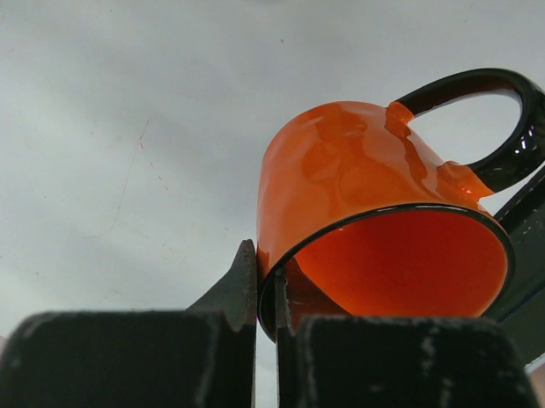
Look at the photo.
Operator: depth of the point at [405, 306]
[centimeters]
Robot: 14.8 cm.
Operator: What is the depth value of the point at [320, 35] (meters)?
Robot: 0.271 m.
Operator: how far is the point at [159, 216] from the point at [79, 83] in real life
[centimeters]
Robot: 14.4 cm.
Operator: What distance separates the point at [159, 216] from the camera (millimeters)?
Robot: 356 mm.
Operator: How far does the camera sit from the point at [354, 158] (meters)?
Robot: 0.116 m.
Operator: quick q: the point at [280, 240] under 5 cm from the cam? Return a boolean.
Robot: False
